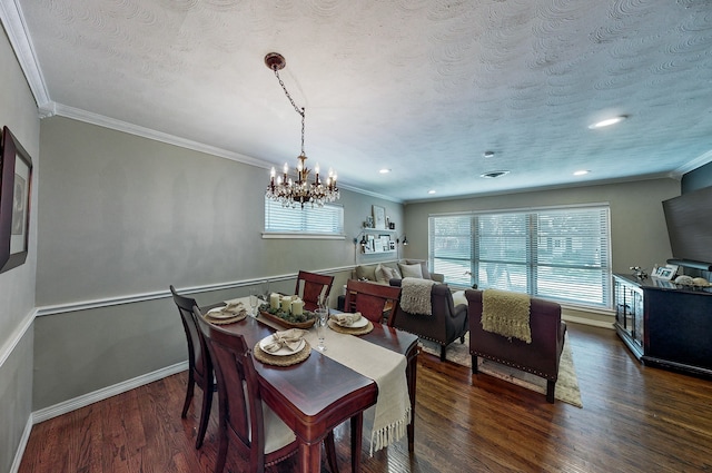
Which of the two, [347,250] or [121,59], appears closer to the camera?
[121,59]

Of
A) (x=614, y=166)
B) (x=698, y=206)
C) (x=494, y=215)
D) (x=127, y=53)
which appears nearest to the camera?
(x=127, y=53)

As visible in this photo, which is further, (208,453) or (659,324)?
(659,324)

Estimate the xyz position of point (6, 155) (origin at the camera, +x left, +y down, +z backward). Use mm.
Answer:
(1642, -381, -1172)

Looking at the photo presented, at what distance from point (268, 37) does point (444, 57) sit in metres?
0.96

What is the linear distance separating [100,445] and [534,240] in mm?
6317

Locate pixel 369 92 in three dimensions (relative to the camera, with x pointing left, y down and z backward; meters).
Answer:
(-0.10, -1.02, -1.77)

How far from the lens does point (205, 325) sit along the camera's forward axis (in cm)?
120

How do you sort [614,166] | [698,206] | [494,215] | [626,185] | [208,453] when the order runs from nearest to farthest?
[208,453] < [698,206] < [614,166] < [626,185] < [494,215]

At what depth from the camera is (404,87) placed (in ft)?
5.59

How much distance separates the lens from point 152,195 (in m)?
2.47

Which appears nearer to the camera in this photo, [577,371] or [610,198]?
[577,371]

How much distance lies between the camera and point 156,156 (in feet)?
8.20

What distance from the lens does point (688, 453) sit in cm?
168

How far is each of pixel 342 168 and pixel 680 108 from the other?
10.5 ft

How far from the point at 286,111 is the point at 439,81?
1193mm

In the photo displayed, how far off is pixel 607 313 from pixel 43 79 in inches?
280

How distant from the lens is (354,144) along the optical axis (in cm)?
272

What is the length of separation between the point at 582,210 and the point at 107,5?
20.2 ft

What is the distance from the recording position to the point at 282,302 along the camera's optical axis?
2.04m

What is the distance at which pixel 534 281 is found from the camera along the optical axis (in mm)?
4945

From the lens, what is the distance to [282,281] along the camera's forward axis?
11.8 ft

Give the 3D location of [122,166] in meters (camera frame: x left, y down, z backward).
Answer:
(2.15, -0.65, -2.30)
